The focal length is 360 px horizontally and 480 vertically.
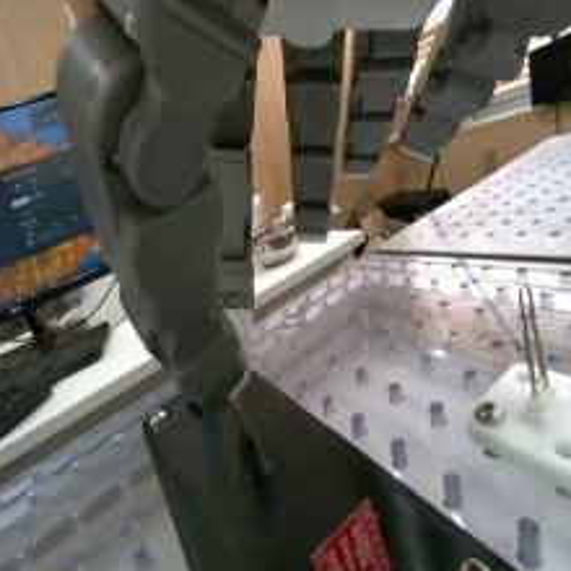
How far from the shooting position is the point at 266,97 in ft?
8.93

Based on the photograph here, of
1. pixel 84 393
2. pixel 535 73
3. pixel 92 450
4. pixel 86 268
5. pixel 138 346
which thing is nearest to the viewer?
pixel 92 450

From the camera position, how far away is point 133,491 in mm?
184

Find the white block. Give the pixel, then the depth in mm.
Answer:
(520,429), 124 mm

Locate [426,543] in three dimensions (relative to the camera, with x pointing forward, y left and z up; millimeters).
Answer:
(102, -41, -57)

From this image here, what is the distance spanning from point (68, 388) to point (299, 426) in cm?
54.0

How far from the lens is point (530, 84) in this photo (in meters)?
2.10

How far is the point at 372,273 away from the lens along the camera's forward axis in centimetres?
32.8

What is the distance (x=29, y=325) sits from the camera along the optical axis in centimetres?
83.4

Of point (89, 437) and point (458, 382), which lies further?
point (89, 437)

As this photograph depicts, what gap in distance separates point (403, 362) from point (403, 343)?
17mm

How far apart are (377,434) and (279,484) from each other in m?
0.05

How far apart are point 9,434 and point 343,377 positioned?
520 mm

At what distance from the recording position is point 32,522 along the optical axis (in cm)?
19.2

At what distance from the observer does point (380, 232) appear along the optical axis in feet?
8.89

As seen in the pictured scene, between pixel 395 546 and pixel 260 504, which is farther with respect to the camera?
pixel 260 504

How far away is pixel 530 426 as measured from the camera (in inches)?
4.85

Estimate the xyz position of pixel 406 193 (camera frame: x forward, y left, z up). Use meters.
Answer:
(2.665, -0.908, 0.523)
